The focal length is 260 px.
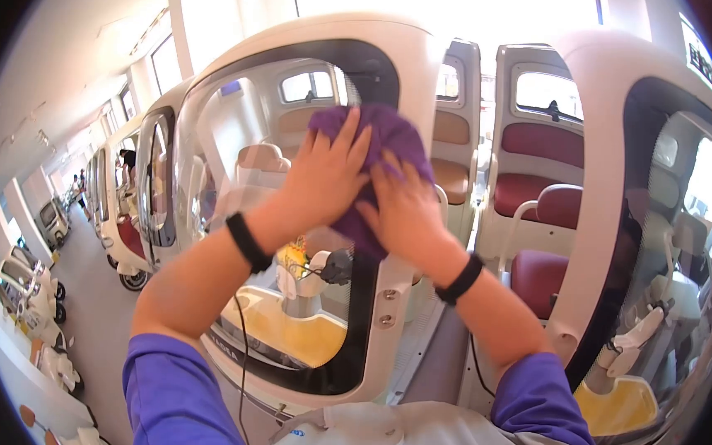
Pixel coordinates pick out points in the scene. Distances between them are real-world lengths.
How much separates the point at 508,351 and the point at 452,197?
49.20 inches

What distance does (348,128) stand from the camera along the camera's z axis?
311 mm

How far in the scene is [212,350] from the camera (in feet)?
2.039

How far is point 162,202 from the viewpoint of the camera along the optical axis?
1.068m

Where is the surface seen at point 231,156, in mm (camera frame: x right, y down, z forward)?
(-1202, -636, 2197)

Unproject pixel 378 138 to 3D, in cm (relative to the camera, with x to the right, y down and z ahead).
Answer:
(2.9, -10.9, 31.6)

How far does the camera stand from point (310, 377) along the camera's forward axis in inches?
26.86

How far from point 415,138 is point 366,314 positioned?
0.285 m

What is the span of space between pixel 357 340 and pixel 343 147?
1.060ft

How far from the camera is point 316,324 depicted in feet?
2.364

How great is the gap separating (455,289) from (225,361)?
65.8cm

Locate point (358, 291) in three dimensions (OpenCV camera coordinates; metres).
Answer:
(0.005, 0.110, 0.394)

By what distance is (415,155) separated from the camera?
0.328m

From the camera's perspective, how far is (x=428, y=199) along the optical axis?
315 millimetres

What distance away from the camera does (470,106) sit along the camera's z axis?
134.2 centimetres

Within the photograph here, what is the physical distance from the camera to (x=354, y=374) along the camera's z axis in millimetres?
456
